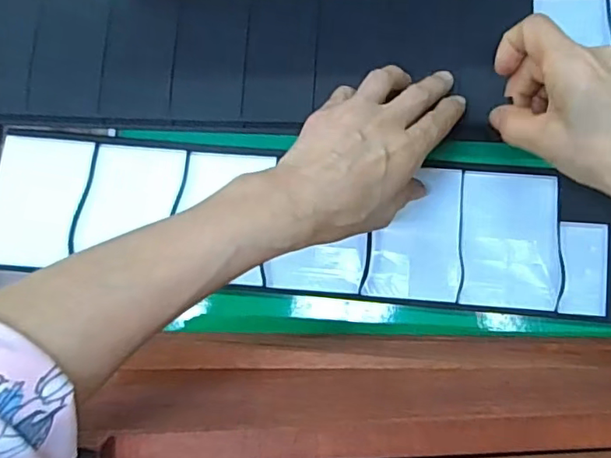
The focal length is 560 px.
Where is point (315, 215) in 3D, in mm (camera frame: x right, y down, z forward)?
(6, -7, 277)

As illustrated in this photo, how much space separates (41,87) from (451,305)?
31.8cm

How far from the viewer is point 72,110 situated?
0.405 metres

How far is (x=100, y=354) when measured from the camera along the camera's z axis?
22.3 centimetres

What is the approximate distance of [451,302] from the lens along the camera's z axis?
361mm

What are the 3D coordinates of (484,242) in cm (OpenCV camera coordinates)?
(12.0, 0.9, 36.2)

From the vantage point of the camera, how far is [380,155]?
0.295 m

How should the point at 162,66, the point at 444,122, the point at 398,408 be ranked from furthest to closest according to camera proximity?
1. the point at 162,66
2. the point at 444,122
3. the point at 398,408

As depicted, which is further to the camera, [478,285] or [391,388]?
[478,285]

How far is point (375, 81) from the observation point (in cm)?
32.4

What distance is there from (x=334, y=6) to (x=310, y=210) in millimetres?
182

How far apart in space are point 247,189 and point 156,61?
170 millimetres

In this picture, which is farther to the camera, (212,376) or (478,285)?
(478,285)

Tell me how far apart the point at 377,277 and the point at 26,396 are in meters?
0.220

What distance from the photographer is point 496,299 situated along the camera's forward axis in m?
0.356

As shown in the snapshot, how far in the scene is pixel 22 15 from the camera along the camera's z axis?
418mm

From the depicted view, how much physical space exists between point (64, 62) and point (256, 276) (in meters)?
0.201

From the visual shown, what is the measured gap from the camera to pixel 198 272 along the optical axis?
24.5 centimetres

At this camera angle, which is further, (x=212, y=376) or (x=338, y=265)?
(x=338, y=265)

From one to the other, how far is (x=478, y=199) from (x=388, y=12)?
146mm

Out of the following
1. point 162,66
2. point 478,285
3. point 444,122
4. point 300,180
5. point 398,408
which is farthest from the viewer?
point 162,66

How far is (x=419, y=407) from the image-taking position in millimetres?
249

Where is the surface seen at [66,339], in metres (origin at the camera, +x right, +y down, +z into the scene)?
(-0.082, 0.038, 0.217)
